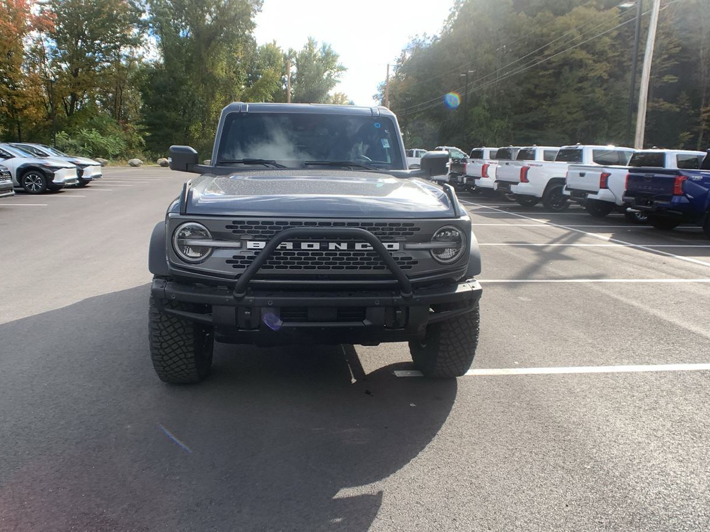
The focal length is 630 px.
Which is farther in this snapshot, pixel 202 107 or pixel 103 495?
pixel 202 107

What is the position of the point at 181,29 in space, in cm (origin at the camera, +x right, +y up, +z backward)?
(-1653, 2254, -5955)

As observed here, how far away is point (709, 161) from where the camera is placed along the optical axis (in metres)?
13.9

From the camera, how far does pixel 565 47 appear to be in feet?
168

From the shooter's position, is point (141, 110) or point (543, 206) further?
point (141, 110)

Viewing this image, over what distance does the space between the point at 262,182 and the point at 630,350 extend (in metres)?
3.43

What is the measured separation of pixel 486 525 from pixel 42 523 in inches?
74.4

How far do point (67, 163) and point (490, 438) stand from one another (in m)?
21.0

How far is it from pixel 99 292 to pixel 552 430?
511 centimetres

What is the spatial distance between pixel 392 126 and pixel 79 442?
3.64m

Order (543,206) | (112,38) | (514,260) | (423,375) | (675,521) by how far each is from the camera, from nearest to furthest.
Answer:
1. (675,521)
2. (423,375)
3. (514,260)
4. (543,206)
5. (112,38)

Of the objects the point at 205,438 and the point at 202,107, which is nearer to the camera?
the point at 205,438

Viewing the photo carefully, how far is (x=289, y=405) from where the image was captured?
13.1 ft

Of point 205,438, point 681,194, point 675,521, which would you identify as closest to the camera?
point 675,521

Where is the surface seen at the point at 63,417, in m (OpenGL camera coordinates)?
(-1.73, -0.90, -3.67)

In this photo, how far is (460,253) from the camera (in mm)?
3856

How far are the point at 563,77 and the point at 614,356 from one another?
1974 inches

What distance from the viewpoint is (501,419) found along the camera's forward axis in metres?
3.88

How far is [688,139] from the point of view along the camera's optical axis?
150 ft

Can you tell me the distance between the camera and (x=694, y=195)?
42.7ft

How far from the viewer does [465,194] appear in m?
26.8

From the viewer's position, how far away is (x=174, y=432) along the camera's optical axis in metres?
3.53

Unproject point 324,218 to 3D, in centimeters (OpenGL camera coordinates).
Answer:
(-17, 27, -357)
